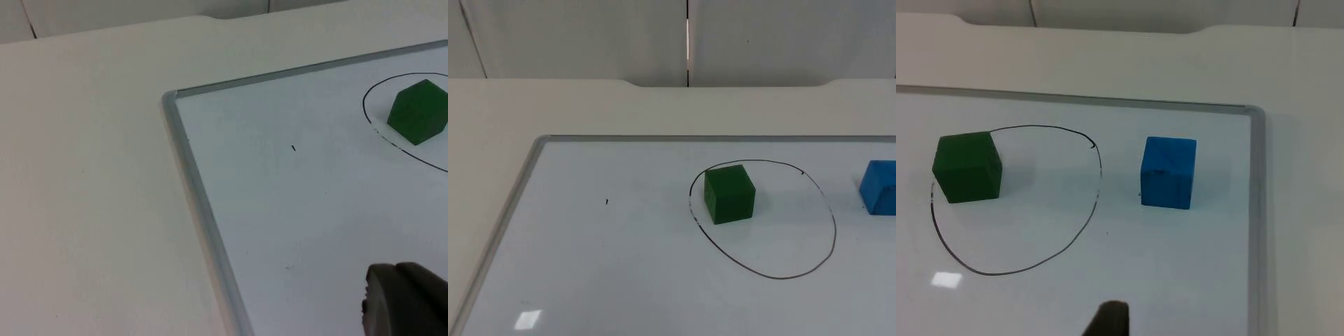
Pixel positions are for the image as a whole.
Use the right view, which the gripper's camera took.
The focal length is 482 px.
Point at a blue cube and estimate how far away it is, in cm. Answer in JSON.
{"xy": [1167, 172], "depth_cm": 44.2}
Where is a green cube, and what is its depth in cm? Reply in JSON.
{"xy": [967, 167], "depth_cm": 45.7}
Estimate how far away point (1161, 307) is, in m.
0.407
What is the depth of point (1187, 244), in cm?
45.0
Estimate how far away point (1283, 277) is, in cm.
42.7
